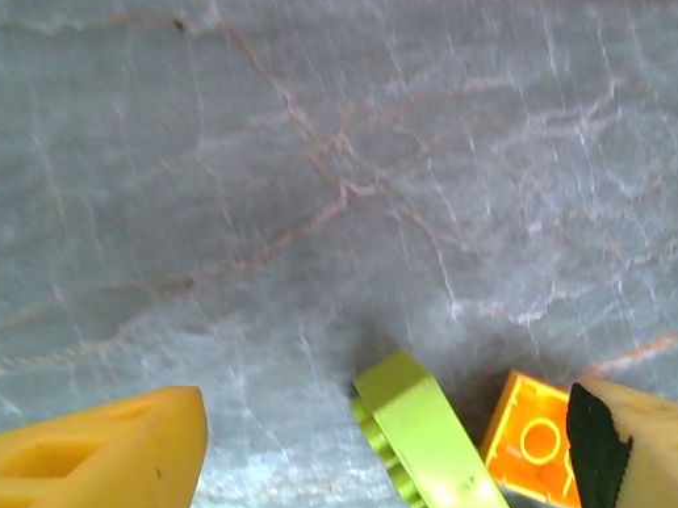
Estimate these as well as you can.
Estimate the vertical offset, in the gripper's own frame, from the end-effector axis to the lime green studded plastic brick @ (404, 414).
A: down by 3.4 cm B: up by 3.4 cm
A
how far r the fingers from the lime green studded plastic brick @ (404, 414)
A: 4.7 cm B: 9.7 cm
A
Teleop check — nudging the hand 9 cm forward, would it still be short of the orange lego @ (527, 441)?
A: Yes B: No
B
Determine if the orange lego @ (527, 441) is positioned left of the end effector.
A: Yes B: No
B
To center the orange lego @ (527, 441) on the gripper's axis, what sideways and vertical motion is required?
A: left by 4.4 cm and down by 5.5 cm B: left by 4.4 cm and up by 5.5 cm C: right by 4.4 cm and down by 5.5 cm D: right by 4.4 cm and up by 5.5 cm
C
